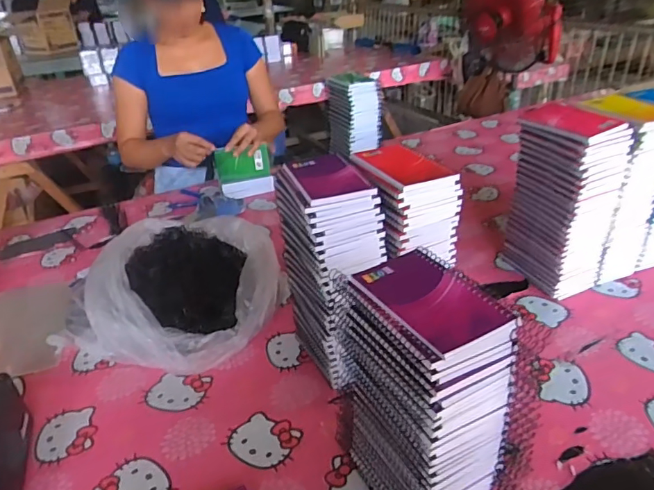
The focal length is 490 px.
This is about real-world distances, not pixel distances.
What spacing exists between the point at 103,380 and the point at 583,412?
671 millimetres

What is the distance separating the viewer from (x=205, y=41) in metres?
1.360

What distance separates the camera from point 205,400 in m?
0.685

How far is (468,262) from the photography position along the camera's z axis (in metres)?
0.927

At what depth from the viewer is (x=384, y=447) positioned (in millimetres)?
495

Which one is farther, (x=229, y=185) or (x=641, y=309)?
(x=229, y=185)

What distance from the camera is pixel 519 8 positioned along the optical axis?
82.30 inches

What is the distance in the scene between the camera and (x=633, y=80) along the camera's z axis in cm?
197.4

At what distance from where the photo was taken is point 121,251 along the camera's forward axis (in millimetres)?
841

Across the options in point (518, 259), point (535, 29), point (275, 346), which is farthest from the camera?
point (535, 29)

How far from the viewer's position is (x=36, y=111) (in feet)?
8.246

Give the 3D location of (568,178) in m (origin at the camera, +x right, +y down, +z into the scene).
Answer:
(0.357, -0.099, 0.729)

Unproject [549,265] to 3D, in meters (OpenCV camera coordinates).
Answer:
(0.369, 0.034, 0.816)

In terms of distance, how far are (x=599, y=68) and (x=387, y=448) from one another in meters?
2.291

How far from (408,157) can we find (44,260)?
837mm

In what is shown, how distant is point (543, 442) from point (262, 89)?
1.208 metres

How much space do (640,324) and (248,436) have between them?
0.634 metres

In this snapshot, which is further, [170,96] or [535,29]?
[535,29]

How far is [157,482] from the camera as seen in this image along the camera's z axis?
58.0 cm

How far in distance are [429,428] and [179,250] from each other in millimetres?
588

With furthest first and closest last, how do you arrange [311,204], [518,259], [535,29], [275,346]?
[535,29], [518,259], [275,346], [311,204]

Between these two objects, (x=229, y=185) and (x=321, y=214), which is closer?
(x=321, y=214)

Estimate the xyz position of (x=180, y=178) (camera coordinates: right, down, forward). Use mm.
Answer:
(-410, -186, 1380)
